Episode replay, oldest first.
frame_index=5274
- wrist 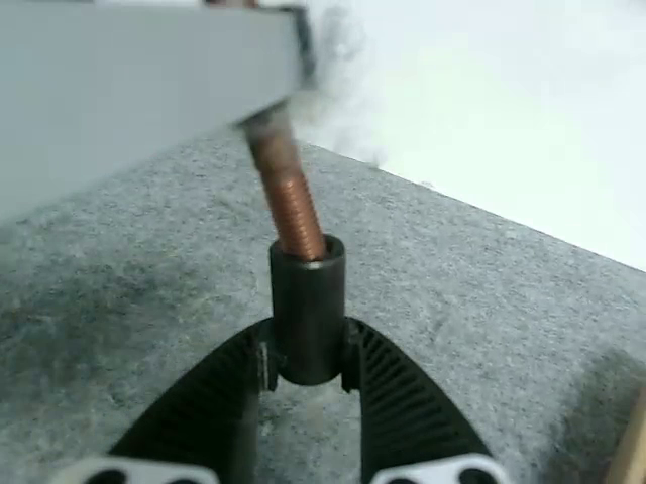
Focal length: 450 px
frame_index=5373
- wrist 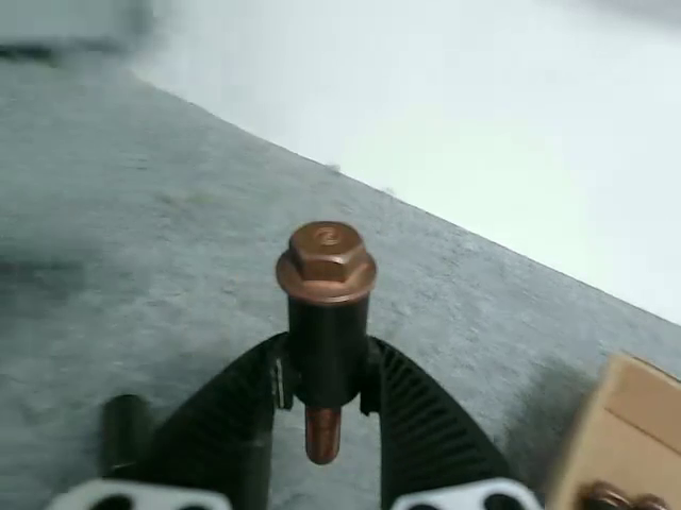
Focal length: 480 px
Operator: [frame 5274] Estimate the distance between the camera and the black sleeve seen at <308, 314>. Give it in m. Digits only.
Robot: 0.113
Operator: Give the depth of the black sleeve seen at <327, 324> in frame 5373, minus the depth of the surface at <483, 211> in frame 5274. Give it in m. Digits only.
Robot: -0.334
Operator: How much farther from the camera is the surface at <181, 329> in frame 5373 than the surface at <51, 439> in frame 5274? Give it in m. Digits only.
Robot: 0.065
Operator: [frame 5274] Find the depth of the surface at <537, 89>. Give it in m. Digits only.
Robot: 0.379
